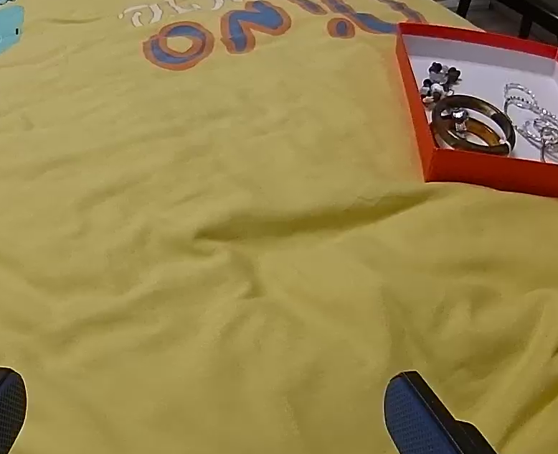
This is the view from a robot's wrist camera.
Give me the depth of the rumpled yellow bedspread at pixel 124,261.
approximately 27.6cm
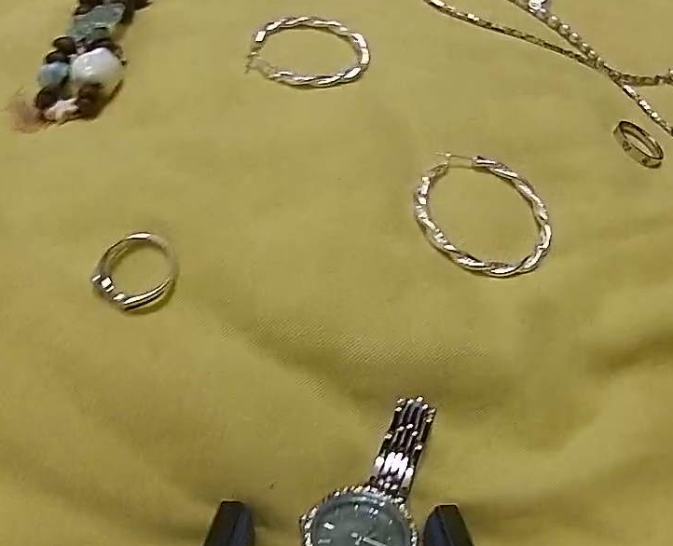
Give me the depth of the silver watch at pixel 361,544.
approximately 9.8cm
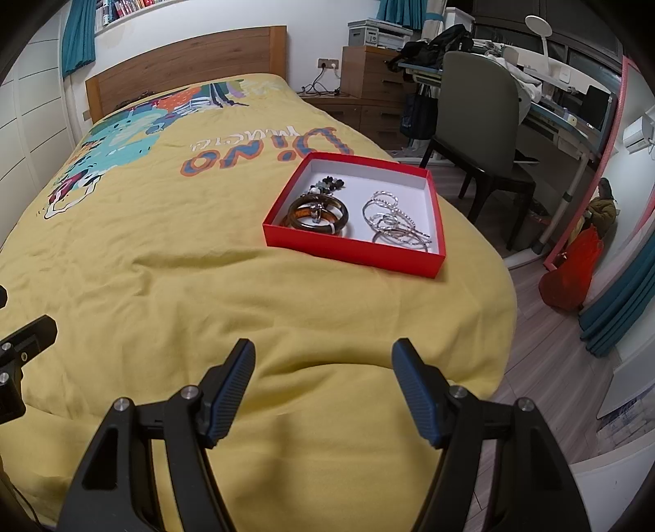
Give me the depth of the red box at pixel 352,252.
approximately 26.6cm
